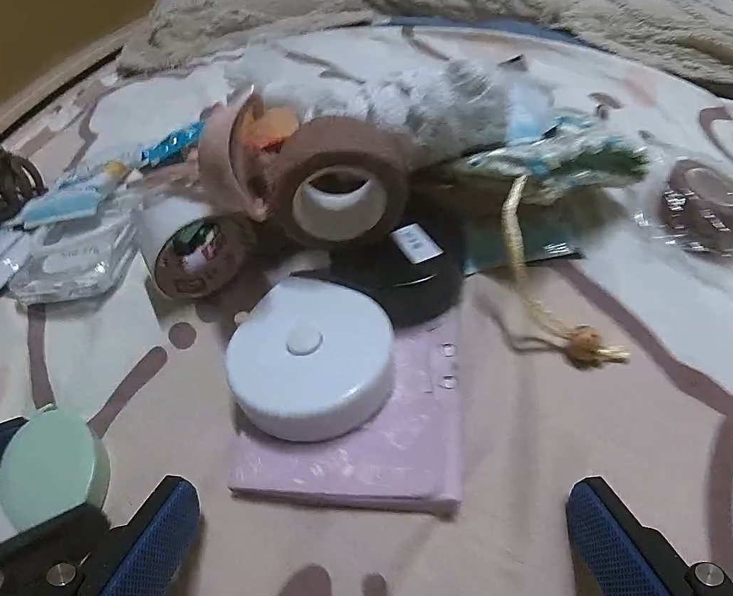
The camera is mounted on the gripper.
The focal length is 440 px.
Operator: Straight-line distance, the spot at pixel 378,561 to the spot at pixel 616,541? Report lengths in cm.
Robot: It's about 5.9 centimetres.
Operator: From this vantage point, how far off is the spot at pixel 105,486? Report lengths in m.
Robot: The spot at pixel 105,486 sits about 0.116 metres away.
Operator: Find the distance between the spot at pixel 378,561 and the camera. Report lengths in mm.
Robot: It's about 97 millimetres away.
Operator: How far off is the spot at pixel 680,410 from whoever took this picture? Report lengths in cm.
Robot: 11.2 centimetres or so.
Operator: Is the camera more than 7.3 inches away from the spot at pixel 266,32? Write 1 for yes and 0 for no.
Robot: 1
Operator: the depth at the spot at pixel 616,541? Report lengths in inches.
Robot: About 2.8 inches from the camera.
